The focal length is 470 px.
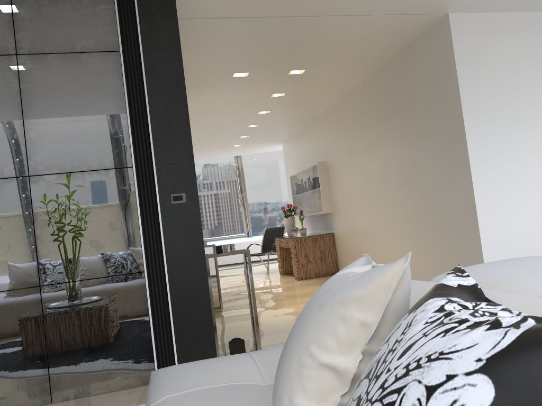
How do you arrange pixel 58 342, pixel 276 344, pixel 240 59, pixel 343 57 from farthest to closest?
pixel 343 57, pixel 240 59, pixel 276 344, pixel 58 342

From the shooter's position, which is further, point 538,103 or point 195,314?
point 538,103

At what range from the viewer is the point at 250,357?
204 cm

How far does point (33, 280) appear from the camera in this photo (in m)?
3.27

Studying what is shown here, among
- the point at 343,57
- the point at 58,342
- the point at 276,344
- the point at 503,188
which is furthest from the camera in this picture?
the point at 343,57

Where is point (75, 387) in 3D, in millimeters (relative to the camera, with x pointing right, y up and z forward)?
(-1366, -1292, 3278)

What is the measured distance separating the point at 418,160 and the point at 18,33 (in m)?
4.17

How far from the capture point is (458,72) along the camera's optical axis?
4.62 meters

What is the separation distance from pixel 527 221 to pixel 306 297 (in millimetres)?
2889

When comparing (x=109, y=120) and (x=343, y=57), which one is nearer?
(x=109, y=120)

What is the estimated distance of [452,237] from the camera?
196 inches

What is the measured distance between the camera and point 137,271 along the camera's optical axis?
3424 mm

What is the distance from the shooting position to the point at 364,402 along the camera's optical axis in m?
0.70

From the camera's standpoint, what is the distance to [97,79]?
11.3ft

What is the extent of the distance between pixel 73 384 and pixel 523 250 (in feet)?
13.7

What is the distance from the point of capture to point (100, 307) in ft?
11.0

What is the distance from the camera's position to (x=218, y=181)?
1346 centimetres

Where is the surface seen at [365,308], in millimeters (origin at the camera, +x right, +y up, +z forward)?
(195, -218, 970)

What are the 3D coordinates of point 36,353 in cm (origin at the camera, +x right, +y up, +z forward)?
(-162, -104, 324)

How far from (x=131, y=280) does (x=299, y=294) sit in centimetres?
366

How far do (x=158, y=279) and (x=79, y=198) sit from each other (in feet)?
2.68

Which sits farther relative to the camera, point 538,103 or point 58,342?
point 538,103

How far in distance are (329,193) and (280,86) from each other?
2567 millimetres
